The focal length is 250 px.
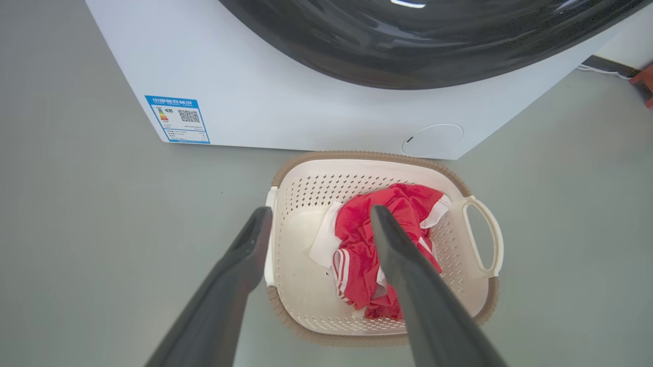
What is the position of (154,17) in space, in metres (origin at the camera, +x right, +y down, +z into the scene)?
(-0.183, -0.189, 0.257)

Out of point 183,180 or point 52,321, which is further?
point 183,180

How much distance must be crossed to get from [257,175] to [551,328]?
65.7 cm

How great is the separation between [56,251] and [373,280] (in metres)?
0.45

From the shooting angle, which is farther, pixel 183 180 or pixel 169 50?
pixel 183 180

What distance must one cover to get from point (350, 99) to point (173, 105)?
10.54 inches

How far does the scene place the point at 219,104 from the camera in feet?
1.25

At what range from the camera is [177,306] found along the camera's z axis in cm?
34.5

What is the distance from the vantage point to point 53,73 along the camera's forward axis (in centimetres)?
43.9

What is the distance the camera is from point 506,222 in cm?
54.7

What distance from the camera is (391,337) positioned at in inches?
10.46

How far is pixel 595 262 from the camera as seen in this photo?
0.58m

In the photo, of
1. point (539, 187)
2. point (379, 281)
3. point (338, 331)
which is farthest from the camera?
point (539, 187)

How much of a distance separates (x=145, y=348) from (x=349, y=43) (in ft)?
1.49

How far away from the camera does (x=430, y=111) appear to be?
1.368 feet

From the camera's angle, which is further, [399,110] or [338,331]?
[399,110]

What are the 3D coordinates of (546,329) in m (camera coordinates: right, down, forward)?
(0.439, 0.270, 0.472)

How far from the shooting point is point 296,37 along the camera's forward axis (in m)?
0.27

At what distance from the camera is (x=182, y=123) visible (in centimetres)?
40.5

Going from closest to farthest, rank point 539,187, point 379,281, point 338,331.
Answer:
point 338,331 < point 379,281 < point 539,187

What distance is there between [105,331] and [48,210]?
20.3 centimetres

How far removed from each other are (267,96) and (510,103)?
39.9 cm

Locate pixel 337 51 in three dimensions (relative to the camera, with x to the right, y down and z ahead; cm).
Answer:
(1.3, -16.2, 28.2)
